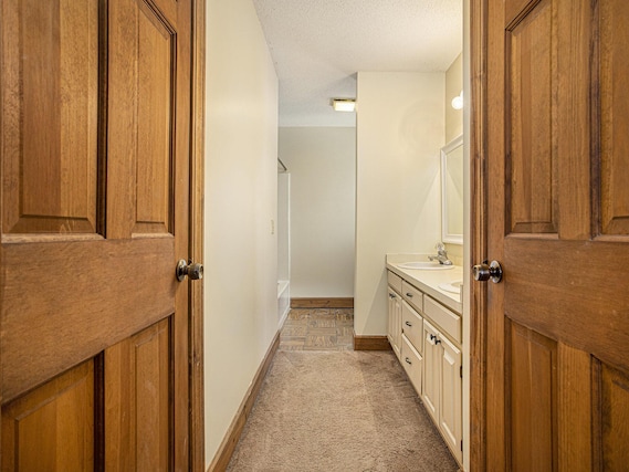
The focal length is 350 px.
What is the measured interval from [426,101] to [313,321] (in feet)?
8.64

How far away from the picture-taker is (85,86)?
608 mm

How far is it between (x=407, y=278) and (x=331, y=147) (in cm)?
291

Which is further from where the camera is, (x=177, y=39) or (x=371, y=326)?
(x=371, y=326)

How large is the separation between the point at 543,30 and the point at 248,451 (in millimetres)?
1954

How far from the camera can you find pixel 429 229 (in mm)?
3080

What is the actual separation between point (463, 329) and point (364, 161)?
2.04 metres

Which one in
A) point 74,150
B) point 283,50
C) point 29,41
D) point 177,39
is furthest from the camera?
point 283,50

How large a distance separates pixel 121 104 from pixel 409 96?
2.84m

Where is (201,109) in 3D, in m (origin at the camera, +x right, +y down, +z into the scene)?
(-0.36, -0.40, 1.12)

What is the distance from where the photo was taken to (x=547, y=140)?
736mm

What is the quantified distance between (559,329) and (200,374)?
1.00m

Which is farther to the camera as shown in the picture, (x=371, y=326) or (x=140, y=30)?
(x=371, y=326)

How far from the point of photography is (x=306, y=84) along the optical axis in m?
3.37

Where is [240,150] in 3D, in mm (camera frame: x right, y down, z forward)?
(-381, -442, 1813)

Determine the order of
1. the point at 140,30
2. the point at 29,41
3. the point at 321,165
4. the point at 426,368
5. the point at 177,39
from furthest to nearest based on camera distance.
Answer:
1. the point at 321,165
2. the point at 426,368
3. the point at 177,39
4. the point at 140,30
5. the point at 29,41

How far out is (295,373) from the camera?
259 cm

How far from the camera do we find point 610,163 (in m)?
0.58

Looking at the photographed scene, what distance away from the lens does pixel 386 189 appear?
3.09m

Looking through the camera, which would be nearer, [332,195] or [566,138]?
[566,138]

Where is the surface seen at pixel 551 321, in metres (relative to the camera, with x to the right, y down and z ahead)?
(0.50, 0.18, 0.71)

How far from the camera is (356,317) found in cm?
312

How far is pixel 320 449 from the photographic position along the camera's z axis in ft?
5.55
